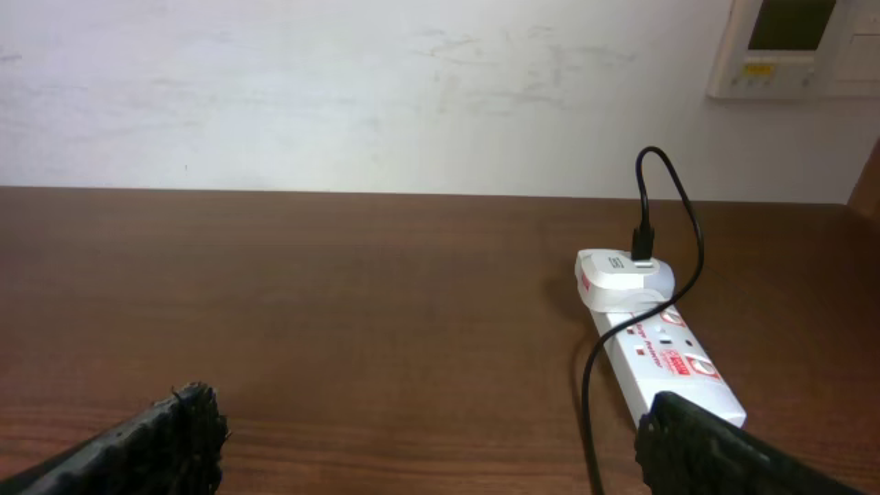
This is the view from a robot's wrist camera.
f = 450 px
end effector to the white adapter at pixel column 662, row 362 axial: 18 cm
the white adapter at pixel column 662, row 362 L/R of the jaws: Right
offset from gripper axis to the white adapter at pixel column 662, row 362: Right 16 cm, then down 13 cm
